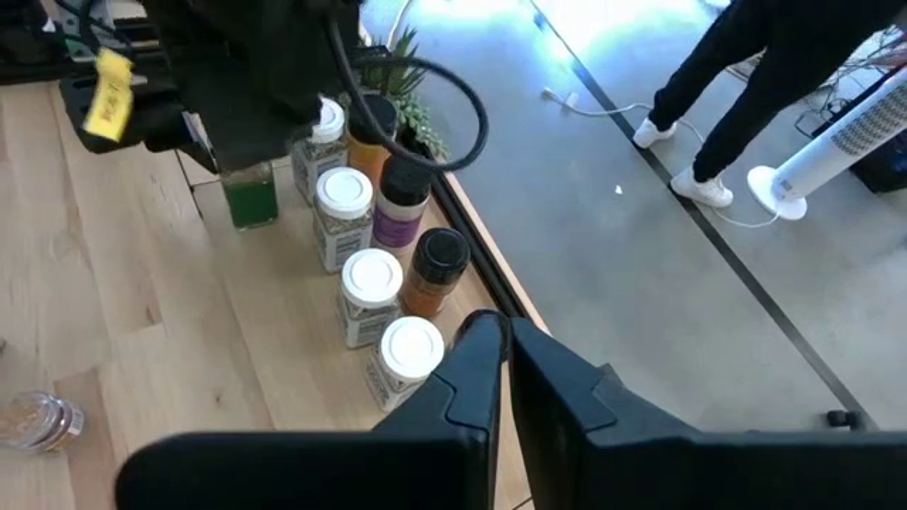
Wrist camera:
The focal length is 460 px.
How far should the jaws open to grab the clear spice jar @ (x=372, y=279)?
4.4 centimeters
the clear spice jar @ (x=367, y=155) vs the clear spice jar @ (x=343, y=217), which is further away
the clear spice jar @ (x=367, y=155)
